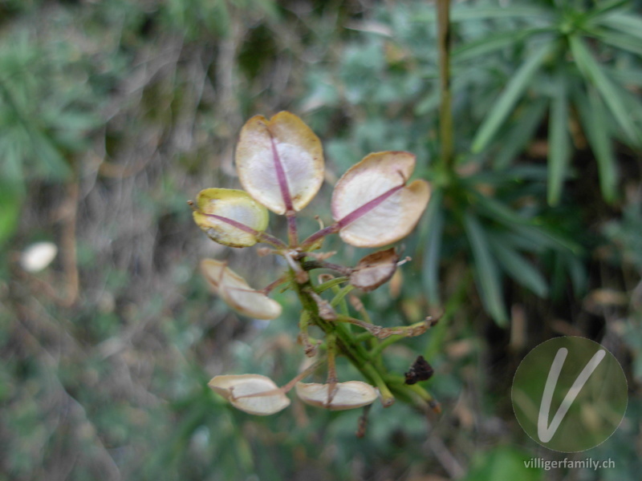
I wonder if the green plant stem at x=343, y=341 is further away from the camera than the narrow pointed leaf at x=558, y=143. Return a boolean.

False

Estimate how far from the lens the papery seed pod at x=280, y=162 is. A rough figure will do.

Maybe 71 millimetres.

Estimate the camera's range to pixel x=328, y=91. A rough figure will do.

I'd estimate 129 millimetres.

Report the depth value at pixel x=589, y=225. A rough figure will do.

Around 131 millimetres.

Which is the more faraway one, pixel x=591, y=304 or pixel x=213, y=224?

It's pixel x=591, y=304.

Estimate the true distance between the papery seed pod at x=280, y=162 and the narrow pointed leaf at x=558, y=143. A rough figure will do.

Best guess: 53 millimetres.

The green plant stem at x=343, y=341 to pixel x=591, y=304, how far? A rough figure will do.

Just about 77 millimetres.

